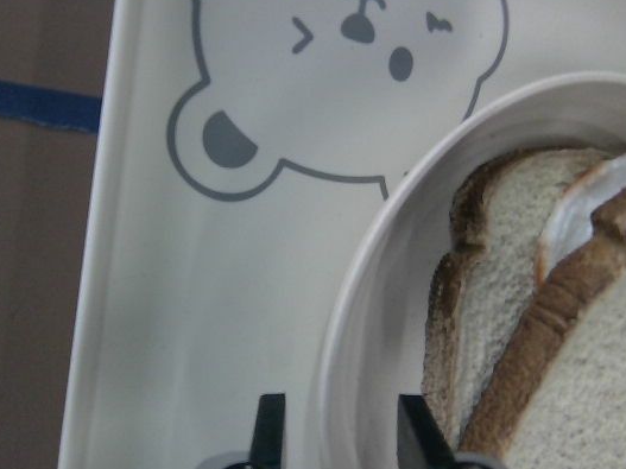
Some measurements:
Quick one: depth of pixel <467, 404>? [mm]
177 mm
distance camera pixel <497, 118>
[mm]
185 mm
Quick sanity check: pixel <67, 2> more than 99 mm out from the camera? (Y/N)
Y
How far do you reckon pixel <422, 219> is from pixel <576, 348>? [mm]
61 mm
Does pixel <422, 219> appear closer to the camera than pixel <69, 281> in this picture? (Y/N)
N
